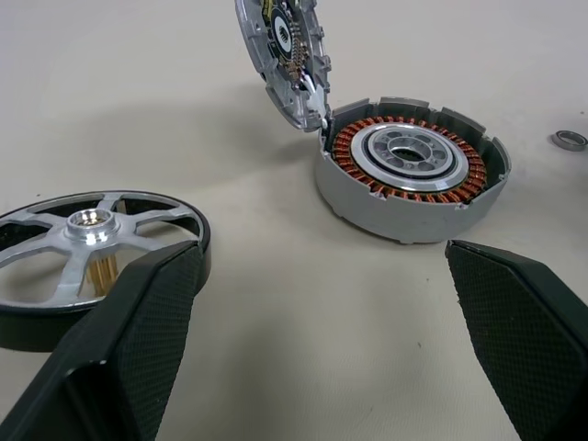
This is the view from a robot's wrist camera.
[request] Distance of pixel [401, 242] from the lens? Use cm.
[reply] 16.9 cm
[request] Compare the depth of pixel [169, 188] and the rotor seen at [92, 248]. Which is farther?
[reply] Pixel [169, 188]
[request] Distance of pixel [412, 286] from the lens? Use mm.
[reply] 154 mm
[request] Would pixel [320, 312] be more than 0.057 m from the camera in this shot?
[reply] Yes
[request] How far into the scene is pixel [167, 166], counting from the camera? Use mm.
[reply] 202 mm
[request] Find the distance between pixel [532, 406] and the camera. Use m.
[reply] 0.067 m
